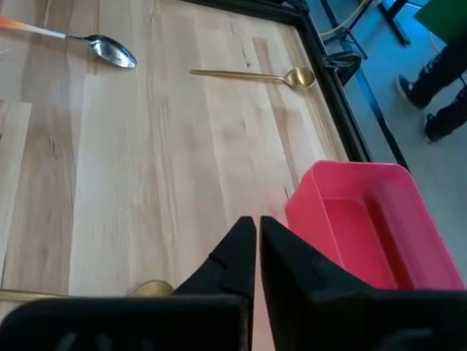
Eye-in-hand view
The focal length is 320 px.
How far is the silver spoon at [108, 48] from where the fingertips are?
Approx. 32.5 cm.
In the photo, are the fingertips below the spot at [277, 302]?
No.
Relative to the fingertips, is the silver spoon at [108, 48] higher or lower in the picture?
Higher.
